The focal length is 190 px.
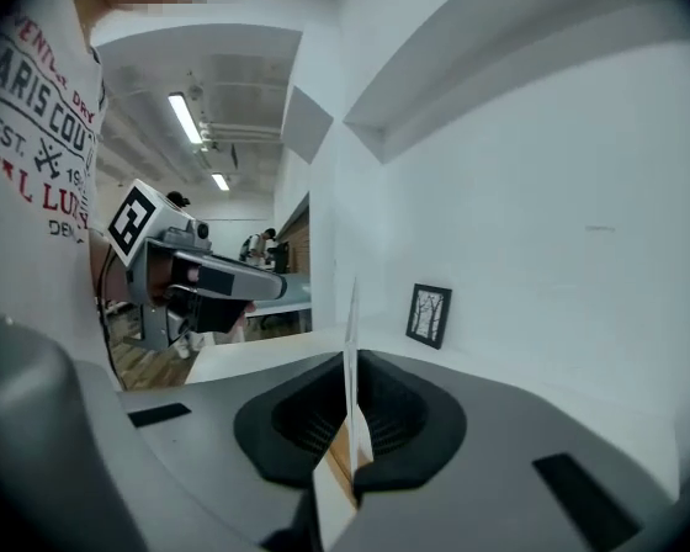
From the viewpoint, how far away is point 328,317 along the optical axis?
69.8cm

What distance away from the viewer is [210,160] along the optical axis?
2.586 metres

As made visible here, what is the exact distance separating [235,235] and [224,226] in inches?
13.73

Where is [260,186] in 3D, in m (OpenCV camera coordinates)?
(-2.056, -2.109, 4.020)

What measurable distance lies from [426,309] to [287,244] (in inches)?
97.47

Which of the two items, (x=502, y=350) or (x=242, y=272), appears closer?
(x=242, y=272)

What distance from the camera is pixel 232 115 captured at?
182.3cm

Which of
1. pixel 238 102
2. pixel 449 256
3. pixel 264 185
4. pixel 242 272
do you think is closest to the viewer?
pixel 242 272

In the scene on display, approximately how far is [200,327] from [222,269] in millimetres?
93

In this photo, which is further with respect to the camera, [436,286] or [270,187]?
[270,187]

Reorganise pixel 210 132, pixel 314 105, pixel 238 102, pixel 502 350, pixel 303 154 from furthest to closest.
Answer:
1. pixel 210 132
2. pixel 238 102
3. pixel 303 154
4. pixel 314 105
5. pixel 502 350

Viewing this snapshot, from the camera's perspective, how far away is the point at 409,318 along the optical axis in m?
0.510

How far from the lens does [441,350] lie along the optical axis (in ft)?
1.369

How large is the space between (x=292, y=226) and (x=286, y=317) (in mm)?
1219

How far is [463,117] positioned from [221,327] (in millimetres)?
606

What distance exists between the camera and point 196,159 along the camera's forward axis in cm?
242.4

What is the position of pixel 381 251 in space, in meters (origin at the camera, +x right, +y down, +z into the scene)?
(0.129, -0.085, 0.649)

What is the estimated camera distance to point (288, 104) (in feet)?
1.843

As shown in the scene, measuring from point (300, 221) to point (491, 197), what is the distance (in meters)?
2.004

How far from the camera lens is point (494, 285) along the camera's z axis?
12.35 inches

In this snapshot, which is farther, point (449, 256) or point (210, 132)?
point (210, 132)

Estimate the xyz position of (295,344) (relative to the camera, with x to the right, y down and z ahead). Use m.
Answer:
(-0.138, 0.188, 0.498)

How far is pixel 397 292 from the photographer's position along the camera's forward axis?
0.612 metres
